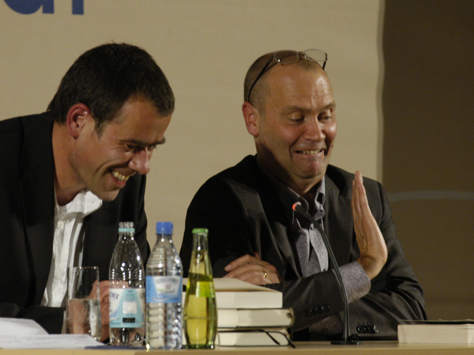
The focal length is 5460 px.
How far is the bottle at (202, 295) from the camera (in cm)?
977.0
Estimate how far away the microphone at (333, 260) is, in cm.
997.0
